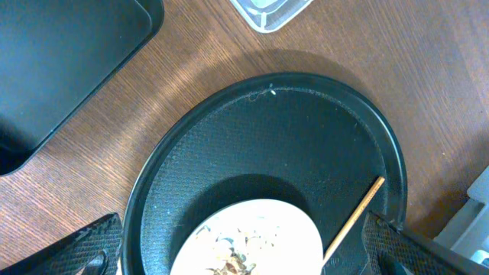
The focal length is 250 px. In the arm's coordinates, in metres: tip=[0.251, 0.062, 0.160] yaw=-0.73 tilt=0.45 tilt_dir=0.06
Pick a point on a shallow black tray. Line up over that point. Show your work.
Shallow black tray: pixel (286, 140)
Where the gripper would land: (190, 147)
Gap right in the image ≈ 0.109 m
Gap up in the image ≈ 0.002 m
Image right, in the arm's axes = (cos(yaw), sin(yaw)) = (cos(-0.73), sin(-0.73)) = (0.745, -0.667)
Image up, in the arm's axes = (-sin(yaw), cos(yaw)) = (0.667, 0.745)
Move = gap right × image right + gap up × image up = 0.109 × (0.745, -0.667) + 0.002 × (0.667, 0.745) = (0.083, -0.071) m
Target = tip + move = (0.251, 0.062) + (0.083, -0.071) = (0.334, -0.009) m
Length of the move = √(0.083² + (-0.071)²) = 0.109 m
Lined up before the move (within 0.02 m)? 0.109 ≥ 0.02, so no
